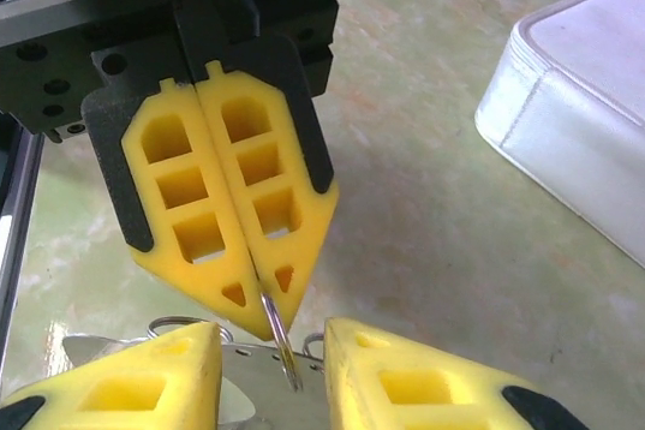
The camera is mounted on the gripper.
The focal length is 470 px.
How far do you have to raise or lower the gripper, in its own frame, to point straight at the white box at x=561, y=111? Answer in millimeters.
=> 35 down
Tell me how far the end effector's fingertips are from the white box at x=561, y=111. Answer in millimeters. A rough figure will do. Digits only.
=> 324
